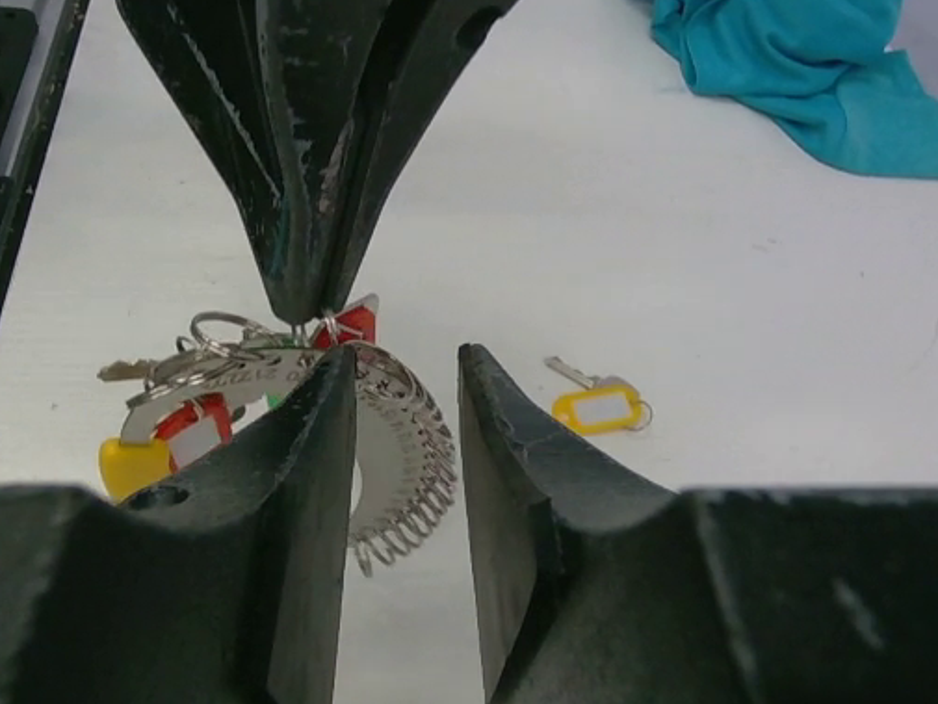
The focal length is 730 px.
Q1. Flicking between left and right images of a stereo camera here, which would appear to jump less: the red tag at pixel 357,318 or the yellow tag at pixel 613,407?
A1. The yellow tag

Q2. If the arm on the image's left takes whichever of the two is further left, which does it take, the yellow tag at pixel 613,407 or the red tag at pixel 357,318?
A2. The red tag

Q3. If you widened the canvas to add room next to the red tag at pixel 357,318 on the side away from the yellow tag at pixel 613,407, which edge would you extend, left or right?
A3. Left

Q4. If the two objects were actually the same size, which would look bigger in the image, the yellow tag at pixel 613,407 or the red tag at pixel 357,318?
A4. The red tag

